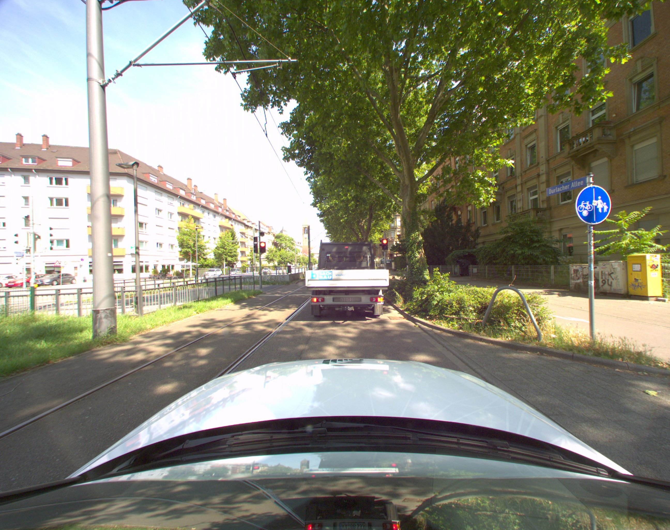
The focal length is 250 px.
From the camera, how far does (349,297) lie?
6774 millimetres

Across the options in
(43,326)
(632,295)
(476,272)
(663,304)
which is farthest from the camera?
(476,272)

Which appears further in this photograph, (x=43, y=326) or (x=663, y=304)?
(x=663, y=304)

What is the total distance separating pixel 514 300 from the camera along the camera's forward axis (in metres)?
5.17

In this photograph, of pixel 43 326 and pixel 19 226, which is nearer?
pixel 43 326

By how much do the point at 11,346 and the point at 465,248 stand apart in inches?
1160

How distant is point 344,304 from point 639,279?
8816 millimetres

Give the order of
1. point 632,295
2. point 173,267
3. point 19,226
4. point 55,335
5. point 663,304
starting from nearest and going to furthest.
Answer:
point 55,335 → point 663,304 → point 632,295 → point 19,226 → point 173,267

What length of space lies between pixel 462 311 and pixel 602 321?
308 cm

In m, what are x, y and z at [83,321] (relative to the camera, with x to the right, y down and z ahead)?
(-6.40, 1.41, 6.25)

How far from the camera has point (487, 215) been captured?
2621 centimetres

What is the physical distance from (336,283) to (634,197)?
17.3 metres

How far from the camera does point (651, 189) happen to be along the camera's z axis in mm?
12366

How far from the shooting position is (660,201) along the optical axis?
1203 centimetres

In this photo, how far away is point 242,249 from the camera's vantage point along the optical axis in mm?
76258

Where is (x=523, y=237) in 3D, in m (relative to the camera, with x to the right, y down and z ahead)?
(9.65, -1.35, 13.14)

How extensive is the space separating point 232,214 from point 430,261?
63.4 metres

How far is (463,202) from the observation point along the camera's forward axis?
1233 centimetres

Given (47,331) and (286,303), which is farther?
(286,303)

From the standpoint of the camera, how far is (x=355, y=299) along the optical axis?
674 centimetres

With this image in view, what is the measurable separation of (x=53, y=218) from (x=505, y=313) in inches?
2068

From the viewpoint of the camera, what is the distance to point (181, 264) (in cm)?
4296

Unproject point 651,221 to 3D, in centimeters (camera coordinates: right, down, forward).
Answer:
(1560, -205, 1255)
